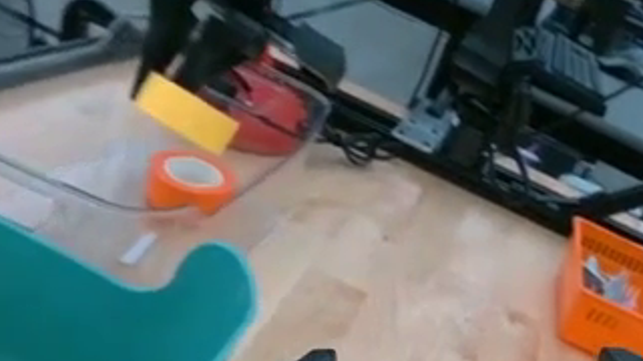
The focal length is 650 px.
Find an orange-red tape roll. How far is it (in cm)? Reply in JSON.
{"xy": [187, 179], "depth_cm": 48.1}
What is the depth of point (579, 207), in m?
0.716
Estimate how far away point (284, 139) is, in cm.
61.1
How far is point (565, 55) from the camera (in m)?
1.145
